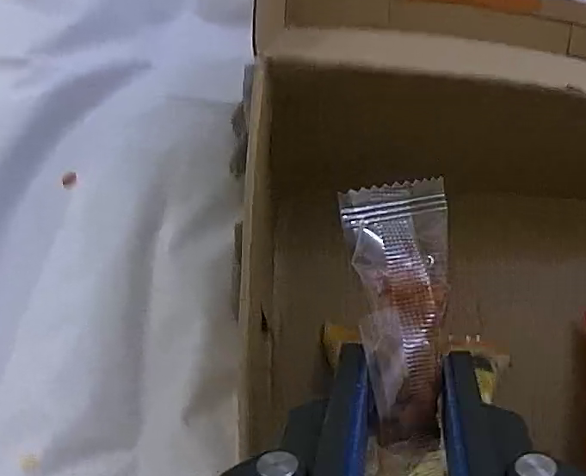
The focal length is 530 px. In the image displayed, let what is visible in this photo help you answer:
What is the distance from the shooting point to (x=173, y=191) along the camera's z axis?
319mm

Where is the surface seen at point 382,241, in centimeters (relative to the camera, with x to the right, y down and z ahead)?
(2.0, 0.1, 12.0)

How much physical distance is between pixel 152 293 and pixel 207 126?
12.7 cm

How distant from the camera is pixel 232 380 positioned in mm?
257

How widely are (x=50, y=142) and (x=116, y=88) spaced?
68mm

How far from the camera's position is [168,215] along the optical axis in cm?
31.0

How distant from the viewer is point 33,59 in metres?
0.316

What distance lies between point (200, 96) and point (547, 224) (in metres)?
0.249

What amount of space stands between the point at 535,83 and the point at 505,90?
0.041 ft

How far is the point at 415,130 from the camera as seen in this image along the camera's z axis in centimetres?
22.1

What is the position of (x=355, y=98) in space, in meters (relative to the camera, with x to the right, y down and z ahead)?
(0.023, -0.054, 0.201)

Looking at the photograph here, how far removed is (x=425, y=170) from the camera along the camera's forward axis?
256mm

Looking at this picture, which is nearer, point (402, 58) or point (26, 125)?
point (402, 58)

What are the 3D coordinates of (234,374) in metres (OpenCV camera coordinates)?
(-0.031, 0.067, 0.259)

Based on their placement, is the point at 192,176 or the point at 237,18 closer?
the point at 192,176

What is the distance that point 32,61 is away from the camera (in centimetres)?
31.6

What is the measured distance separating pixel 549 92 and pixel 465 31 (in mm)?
173

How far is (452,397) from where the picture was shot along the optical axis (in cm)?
9.5

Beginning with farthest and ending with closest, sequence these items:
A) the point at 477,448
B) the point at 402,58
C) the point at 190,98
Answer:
the point at 190,98
the point at 402,58
the point at 477,448

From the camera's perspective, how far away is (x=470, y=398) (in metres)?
0.093

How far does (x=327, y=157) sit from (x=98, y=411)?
169 millimetres

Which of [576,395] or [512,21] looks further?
[512,21]

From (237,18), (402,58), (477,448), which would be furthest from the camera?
(237,18)
